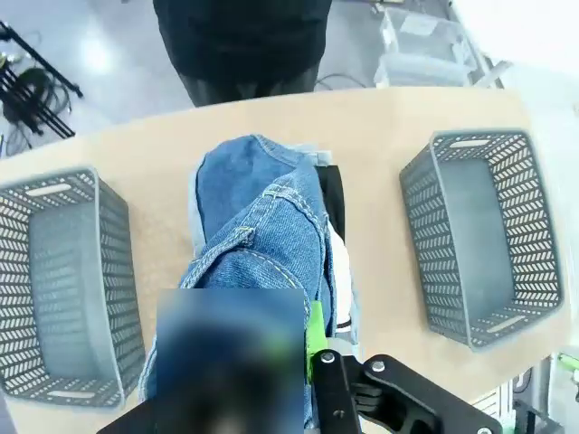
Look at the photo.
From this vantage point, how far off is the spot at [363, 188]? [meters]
About 0.508 metres
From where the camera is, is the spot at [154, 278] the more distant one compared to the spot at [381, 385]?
Yes
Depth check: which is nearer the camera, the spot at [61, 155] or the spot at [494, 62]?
The spot at [61, 155]
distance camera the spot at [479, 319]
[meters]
About 0.469 metres
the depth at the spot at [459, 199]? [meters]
About 0.518 metres
